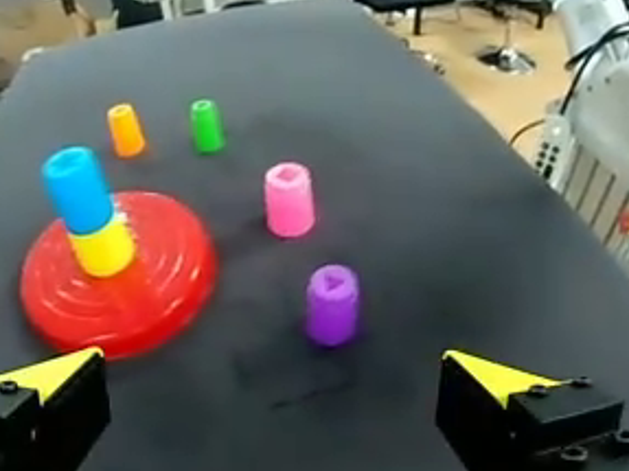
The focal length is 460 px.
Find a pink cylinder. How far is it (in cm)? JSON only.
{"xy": [288, 180], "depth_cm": 40.3}
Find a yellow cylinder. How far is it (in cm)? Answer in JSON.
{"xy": [108, 248], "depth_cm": 33.8}
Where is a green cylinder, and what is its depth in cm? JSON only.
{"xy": [209, 139], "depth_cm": 51.4}
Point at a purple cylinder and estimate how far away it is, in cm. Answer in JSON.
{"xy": [332, 296], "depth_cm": 29.3}
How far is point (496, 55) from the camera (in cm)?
237.6
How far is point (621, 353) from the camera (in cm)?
27.4
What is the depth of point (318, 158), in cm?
49.7
